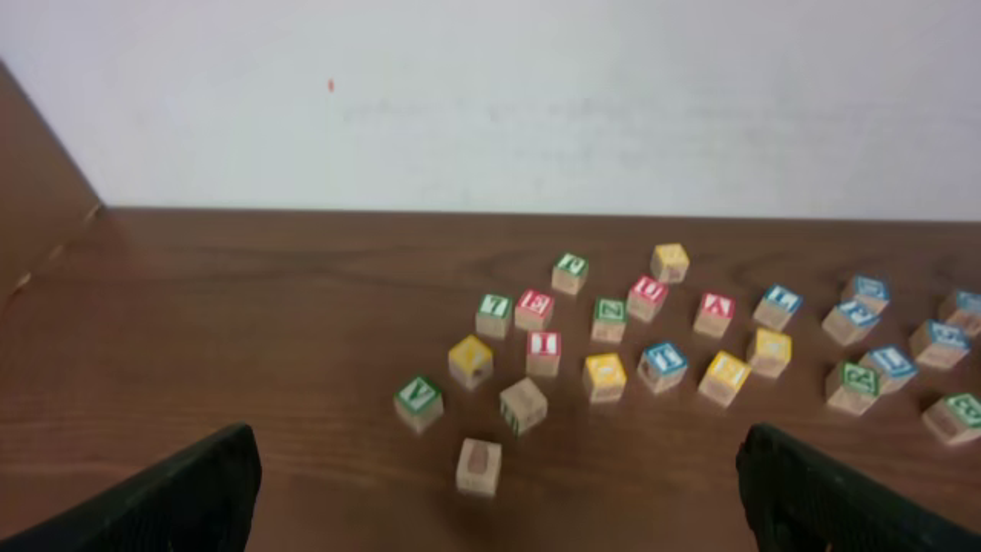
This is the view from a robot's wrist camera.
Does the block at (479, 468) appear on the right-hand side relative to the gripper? Nope
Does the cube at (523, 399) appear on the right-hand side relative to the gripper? Yep
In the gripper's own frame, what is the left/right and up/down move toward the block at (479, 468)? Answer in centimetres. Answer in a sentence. Move the gripper 1.1 cm to the left and 22.7 cm down.
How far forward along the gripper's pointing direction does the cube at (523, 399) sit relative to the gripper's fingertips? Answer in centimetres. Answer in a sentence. Looking down the gripper's axis, the fingertips are behind the cube at (523, 399) by 26.1 cm.
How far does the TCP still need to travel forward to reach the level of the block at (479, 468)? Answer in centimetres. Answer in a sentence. Along the tool axis, the block at (479, 468) sits beyond the tool tip by 20.6 cm.
